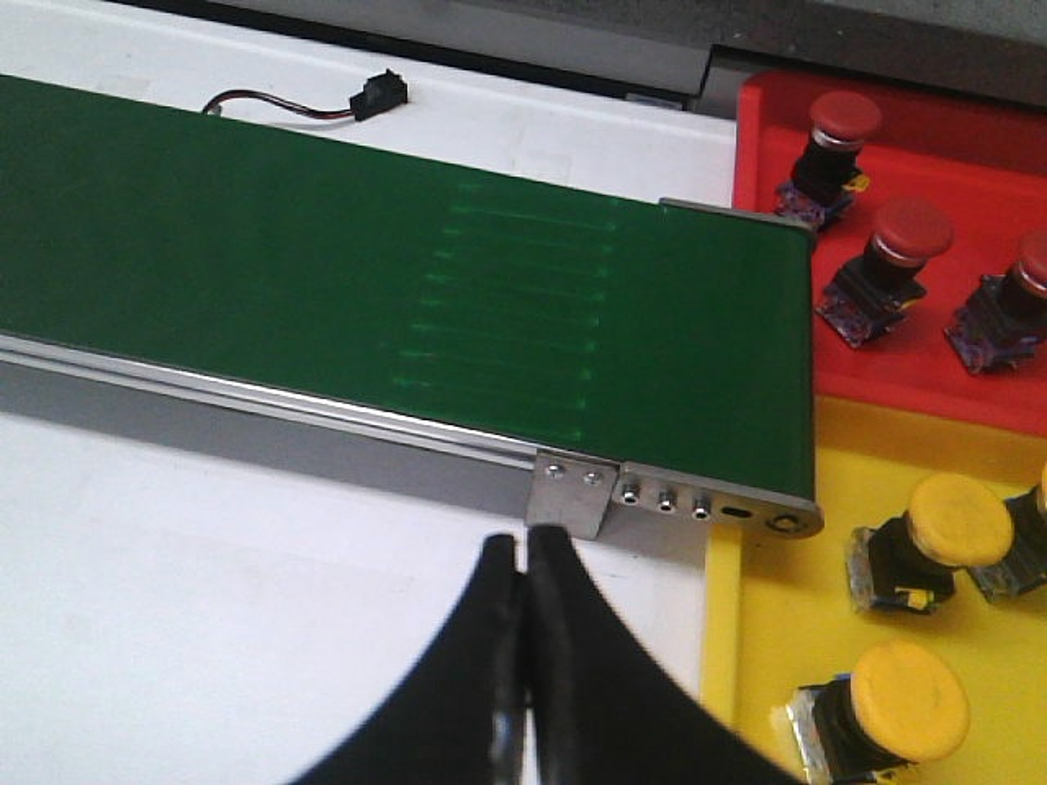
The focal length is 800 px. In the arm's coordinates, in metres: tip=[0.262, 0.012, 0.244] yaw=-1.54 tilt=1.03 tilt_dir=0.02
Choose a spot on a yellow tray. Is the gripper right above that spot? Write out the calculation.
Yellow tray: at (782, 625)
Where the gripper would land: below the image
Gap right in the image ≈ 0.111 m
Gap up in the image ≈ 0.081 m
Image right, in the arm's axes = (cos(yaw), sin(yaw)) = (cos(-1.54), sin(-1.54)) = (0.031, -1.000)
Image up, in the arm's axes = (-sin(yaw), cos(yaw)) = (1.000, 0.031)
Move = gap right × image right + gap up × image up = 0.111 × (0.031, -1.000) + 0.081 × (1.000, 0.031) = (0.084, -0.108) m
New position = tip + move = (0.262, 0.012) + (0.084, -0.108) = (0.346, -0.096) m
Length of the move = √(0.084² + (-0.108)²) = 0.137 m
Lined up (within 0.02 m)? 0.137 ≥ 0.02, so no
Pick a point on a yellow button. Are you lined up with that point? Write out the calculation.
Yellow button: at (907, 695)
Where the gripper would land: below the image
Gap right in the image ≈ 0.122 m
Gap up in the image ≈ 0.030 m
Image right, in the arm's axes = (cos(yaw), sin(yaw)) = (cos(-1.54), sin(-1.54)) = (0.031, -1.000)
Image up, in the arm's axes = (-sin(yaw), cos(yaw)) = (1.000, 0.031)
Move = gap right × image right + gap up × image up = 0.122 × (0.031, -1.000) + 0.030 × (1.000, 0.031) = (0.034, -0.121) m
New position = tip + move = (0.262, 0.012) + (0.034, -0.121) = (0.296, -0.109) m
Length of the move = √(0.034² + (-0.121)²) = 0.126 m
Lined up (within 0.02 m)? 0.126 ≥ 0.02, so no
